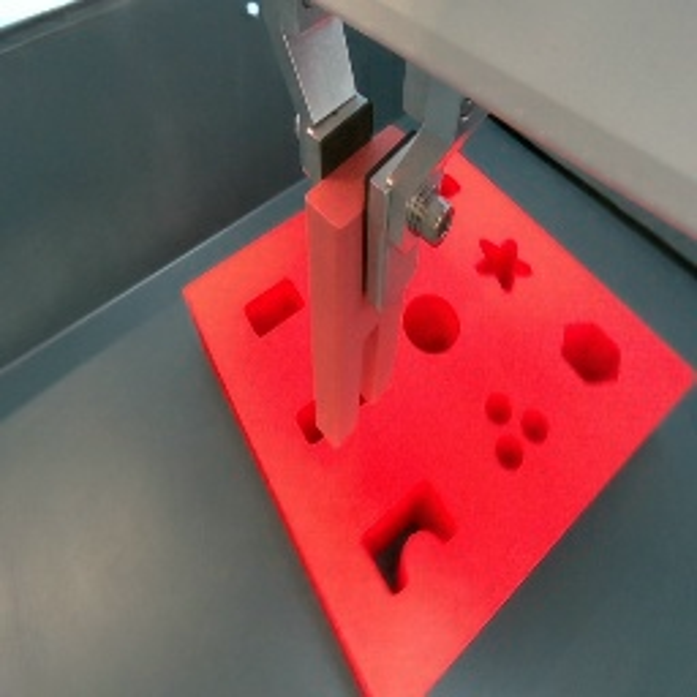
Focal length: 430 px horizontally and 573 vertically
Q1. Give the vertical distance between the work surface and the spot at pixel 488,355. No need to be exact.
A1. about 50 millimeters

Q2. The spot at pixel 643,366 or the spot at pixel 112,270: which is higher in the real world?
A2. the spot at pixel 643,366

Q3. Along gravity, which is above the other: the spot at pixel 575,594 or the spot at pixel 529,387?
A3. the spot at pixel 529,387

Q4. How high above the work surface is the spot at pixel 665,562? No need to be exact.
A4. about 0 millimeters

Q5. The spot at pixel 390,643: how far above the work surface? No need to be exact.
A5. about 50 millimeters

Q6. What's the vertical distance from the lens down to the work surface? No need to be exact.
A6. about 259 millimeters

